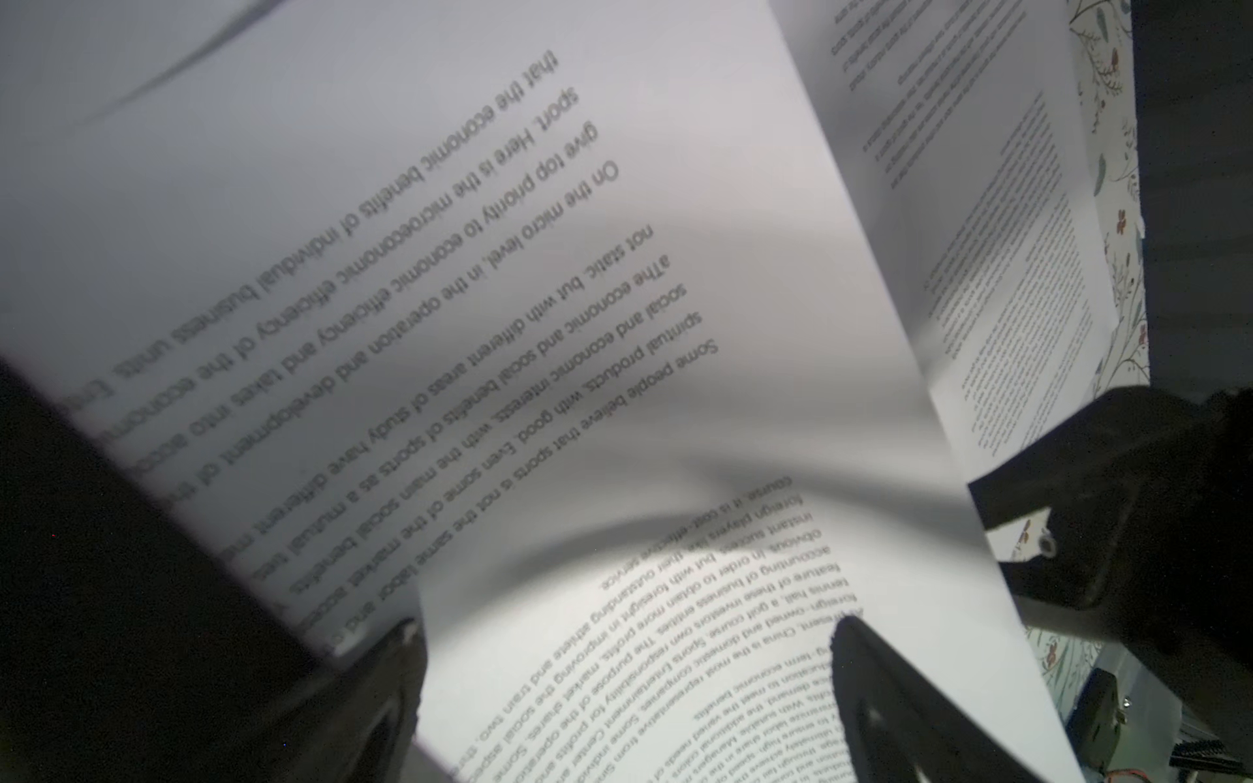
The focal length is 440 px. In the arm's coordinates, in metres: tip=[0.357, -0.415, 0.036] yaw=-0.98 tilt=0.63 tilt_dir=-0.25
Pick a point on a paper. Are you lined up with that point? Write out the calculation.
Paper: pixel (446, 291)
Spot straight below the gripper: (577, 593)
Offset right in the picture ≈ -0.031 m
Offset up in the picture ≈ 0.070 m
Picture right, in the arm's axes = (cos(yaw), sin(yaw)) = (cos(-0.98), sin(-0.98)) = (0.557, -0.830)
Picture up, in the arm's axes = (-sin(yaw), cos(yaw)) = (0.830, 0.557)
Move = offset right · picture right + offset up · picture up = -0.031 · (0.557, -0.830) + 0.070 · (0.830, 0.557) = (0.041, 0.065) m
Goal = tip + move = (0.357, -0.415) + (0.041, 0.065) = (0.398, -0.350) m
Length of the move = √(0.041² + 0.065²) = 0.077 m
Lined up (within 0.02 m)? 0.077 ≥ 0.02, so no
